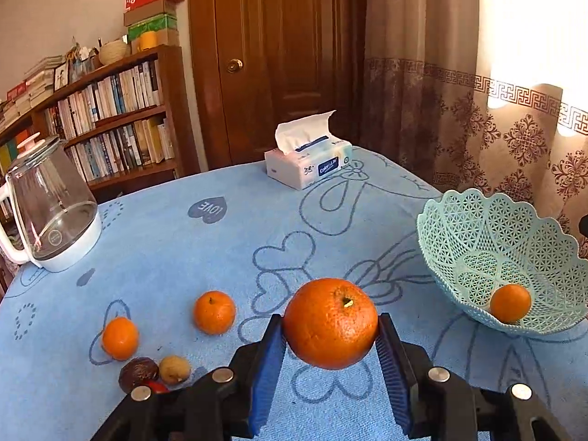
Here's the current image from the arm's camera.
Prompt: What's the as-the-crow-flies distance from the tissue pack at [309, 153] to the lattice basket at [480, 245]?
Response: Roughly 11 in.

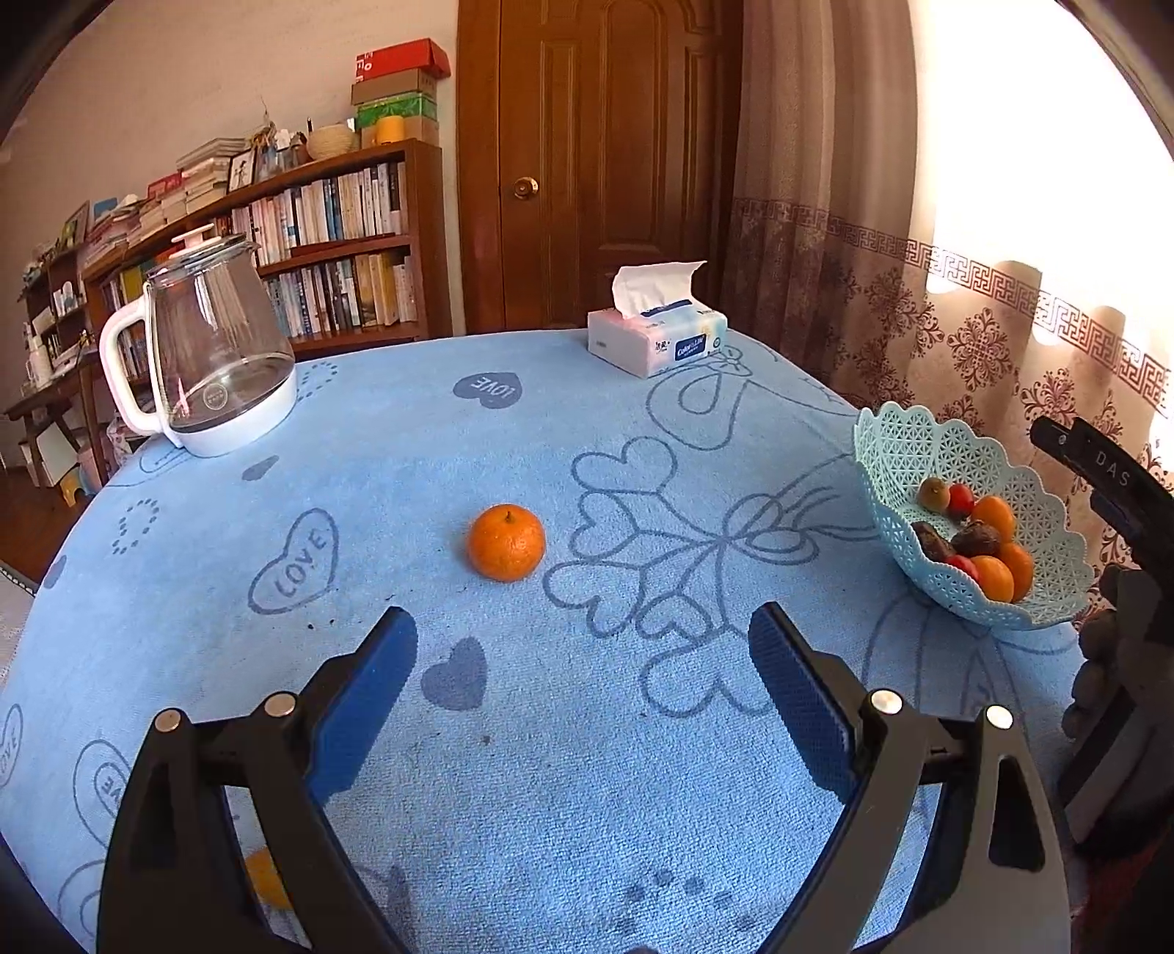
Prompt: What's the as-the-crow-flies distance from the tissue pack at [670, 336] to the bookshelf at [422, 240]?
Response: Roughly 37 in.

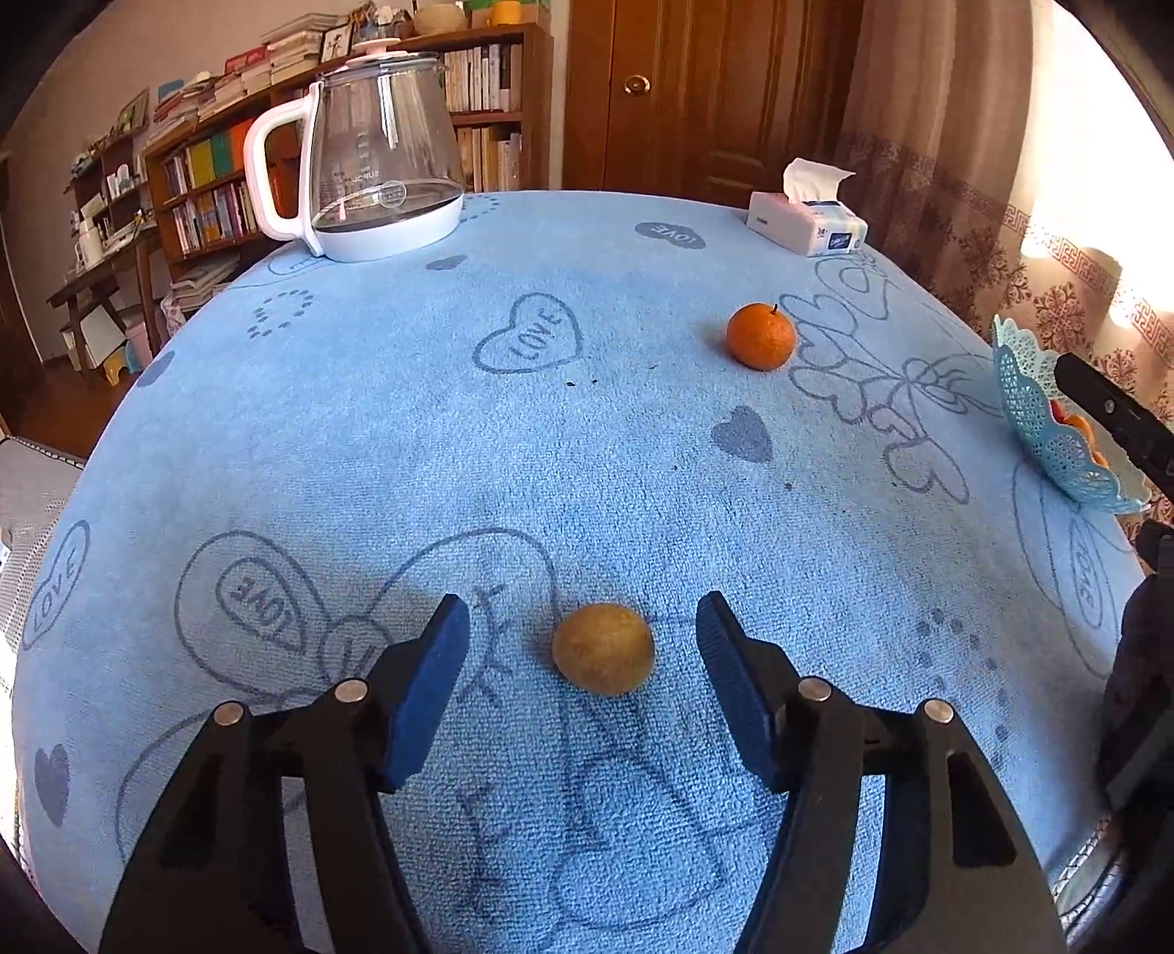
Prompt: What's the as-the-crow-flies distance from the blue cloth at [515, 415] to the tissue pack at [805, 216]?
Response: Roughly 15 in.

